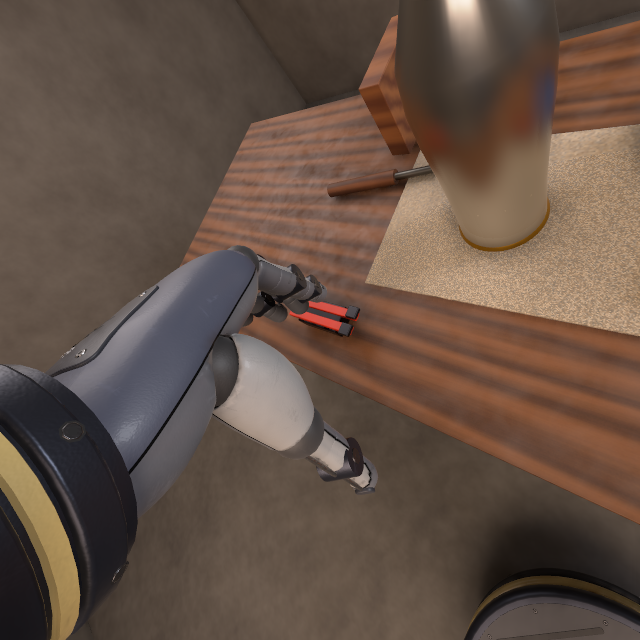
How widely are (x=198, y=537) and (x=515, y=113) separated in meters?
2.00

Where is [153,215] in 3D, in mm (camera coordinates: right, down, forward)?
(-969, -608, 1859)

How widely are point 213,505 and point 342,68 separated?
2685 mm

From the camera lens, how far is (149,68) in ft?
5.51

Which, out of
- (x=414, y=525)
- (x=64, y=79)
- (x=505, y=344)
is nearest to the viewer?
(x=505, y=344)

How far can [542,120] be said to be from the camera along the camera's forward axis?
0.29 metres

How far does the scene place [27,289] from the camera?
1530 mm

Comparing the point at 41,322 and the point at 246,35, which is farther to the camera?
the point at 246,35

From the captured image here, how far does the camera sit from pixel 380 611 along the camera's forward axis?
106.9 centimetres

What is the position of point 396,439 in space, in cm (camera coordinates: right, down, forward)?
(29.5, 46.1, 123.1)

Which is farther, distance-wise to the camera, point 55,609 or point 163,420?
point 163,420

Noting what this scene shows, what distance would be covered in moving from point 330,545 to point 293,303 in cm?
134.3

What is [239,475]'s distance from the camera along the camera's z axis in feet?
5.24

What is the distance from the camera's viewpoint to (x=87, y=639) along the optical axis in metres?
1.75

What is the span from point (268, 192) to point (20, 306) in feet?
4.87

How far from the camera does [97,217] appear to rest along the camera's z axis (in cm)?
166.6

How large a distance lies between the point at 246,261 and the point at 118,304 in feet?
6.70

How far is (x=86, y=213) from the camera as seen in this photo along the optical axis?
5.341ft

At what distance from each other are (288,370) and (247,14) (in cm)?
269.6

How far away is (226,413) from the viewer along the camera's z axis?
0.321 feet

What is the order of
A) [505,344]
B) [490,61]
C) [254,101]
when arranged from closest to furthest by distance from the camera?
[490,61], [505,344], [254,101]

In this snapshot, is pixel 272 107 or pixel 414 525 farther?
pixel 272 107

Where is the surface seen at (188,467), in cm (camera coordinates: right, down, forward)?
(-74.9, 84.0, 181.9)
